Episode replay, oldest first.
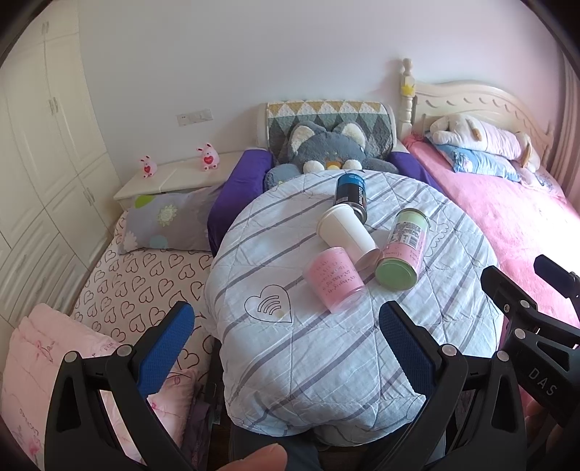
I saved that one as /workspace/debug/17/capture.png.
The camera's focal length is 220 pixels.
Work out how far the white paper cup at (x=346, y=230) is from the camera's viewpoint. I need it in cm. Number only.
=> 32.3
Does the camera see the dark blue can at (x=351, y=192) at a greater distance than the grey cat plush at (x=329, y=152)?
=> no
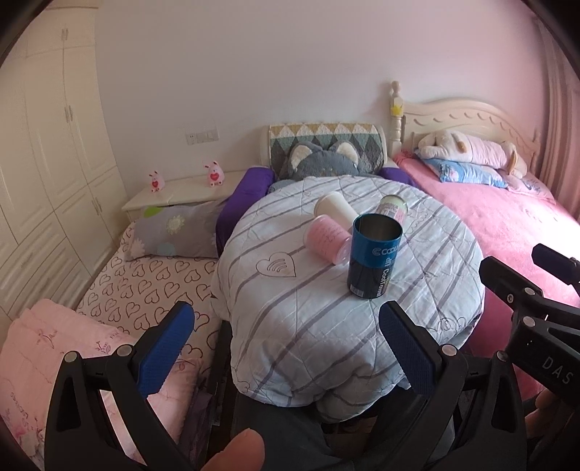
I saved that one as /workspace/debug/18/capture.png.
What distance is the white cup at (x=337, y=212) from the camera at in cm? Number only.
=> 40.5
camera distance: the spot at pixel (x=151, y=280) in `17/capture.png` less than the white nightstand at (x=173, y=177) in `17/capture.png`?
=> yes
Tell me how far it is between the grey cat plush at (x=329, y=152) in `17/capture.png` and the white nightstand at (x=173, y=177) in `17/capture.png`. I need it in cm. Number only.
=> 96.0
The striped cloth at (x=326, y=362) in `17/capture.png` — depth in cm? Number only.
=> 23.7
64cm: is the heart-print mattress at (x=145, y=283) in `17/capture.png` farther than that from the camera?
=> yes
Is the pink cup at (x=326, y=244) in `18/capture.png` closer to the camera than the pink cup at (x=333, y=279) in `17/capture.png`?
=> no
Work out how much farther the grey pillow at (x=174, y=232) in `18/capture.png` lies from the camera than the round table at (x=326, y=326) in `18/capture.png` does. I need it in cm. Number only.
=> 81.6
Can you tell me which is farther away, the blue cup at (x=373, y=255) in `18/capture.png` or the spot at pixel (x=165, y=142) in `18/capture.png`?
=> spot at pixel (x=165, y=142) in `18/capture.png`
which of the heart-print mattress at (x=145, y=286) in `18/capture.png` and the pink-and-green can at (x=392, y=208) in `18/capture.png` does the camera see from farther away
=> heart-print mattress
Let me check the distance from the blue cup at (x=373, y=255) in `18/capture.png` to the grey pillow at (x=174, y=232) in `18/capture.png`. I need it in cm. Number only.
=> 109.2
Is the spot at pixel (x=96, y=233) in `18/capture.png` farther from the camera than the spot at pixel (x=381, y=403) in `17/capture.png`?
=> yes
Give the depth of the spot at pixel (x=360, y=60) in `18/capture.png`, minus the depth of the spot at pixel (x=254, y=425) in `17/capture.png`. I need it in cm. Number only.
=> 71.6
